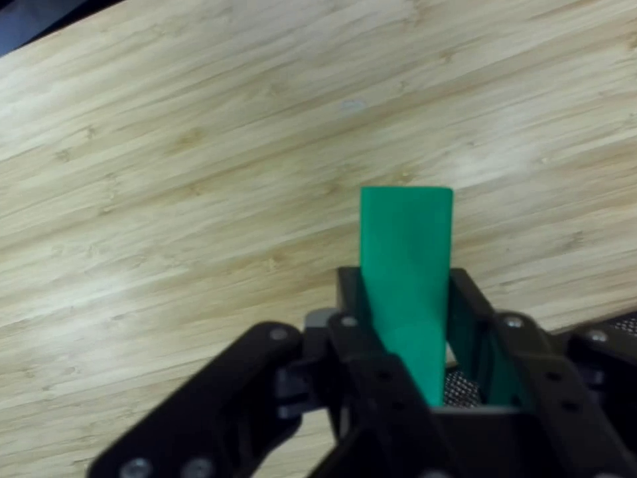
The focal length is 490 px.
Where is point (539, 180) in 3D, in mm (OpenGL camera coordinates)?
(106, 28, -235)

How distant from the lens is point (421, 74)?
233 mm

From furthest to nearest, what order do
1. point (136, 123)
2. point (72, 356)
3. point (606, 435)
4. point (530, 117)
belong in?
1. point (72, 356)
2. point (136, 123)
3. point (530, 117)
4. point (606, 435)

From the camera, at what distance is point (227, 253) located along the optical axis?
0.872 feet

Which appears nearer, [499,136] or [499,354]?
[499,354]

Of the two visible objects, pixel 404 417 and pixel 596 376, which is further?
pixel 596 376

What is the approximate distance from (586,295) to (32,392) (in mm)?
328

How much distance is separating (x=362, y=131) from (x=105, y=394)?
0.723ft

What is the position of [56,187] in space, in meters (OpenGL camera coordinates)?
(-0.147, 0.029, -0.274)

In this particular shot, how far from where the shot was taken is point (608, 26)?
21.7 cm

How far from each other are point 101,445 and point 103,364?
0.189ft

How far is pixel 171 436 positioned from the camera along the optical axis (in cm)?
8.6

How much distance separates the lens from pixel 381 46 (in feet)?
0.766

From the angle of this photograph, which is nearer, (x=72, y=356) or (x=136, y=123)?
(x=136, y=123)

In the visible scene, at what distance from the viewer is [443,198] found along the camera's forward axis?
15.5 centimetres

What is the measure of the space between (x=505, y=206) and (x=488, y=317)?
0.397ft

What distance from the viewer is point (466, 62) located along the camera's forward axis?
22.9 cm

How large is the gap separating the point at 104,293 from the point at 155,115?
10.7cm

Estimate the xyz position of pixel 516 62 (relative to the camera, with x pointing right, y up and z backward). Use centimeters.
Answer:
(9.2, 8.1, -22.6)

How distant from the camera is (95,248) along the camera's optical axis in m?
0.278

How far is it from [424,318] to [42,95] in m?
0.237

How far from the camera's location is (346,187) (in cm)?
24.9

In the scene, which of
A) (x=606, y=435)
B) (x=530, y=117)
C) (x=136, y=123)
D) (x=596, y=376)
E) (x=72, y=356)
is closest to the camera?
(x=606, y=435)
